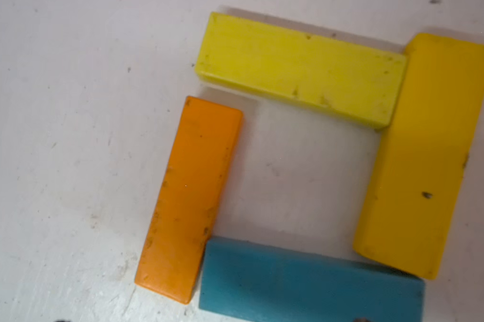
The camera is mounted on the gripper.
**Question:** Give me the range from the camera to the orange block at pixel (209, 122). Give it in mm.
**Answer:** 150 millimetres

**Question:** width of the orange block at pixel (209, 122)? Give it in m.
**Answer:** 0.028 metres

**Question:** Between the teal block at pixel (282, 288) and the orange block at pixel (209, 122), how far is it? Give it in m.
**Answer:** 0.077 metres

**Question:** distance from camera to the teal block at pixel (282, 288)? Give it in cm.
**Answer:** 13.9 centimetres

